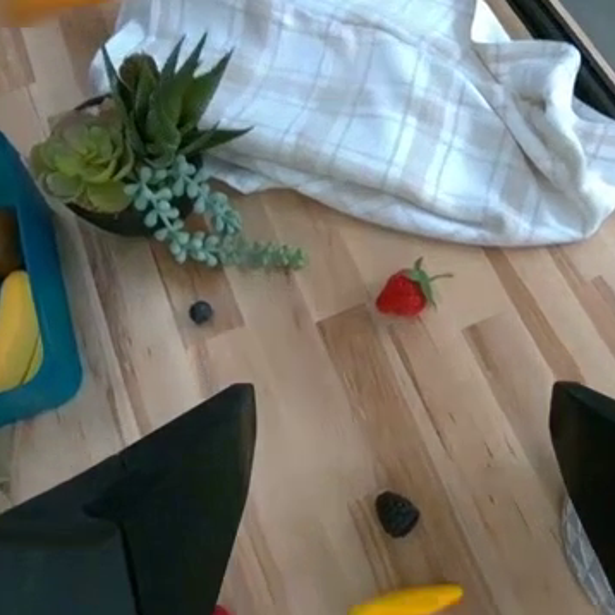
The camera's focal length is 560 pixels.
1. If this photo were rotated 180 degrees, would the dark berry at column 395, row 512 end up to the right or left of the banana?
Left.
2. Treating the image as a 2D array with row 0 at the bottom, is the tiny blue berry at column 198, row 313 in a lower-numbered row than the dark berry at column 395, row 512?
No.
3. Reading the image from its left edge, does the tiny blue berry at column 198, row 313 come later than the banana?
Yes.
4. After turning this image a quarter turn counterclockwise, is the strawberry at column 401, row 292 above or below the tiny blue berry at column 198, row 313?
Above.
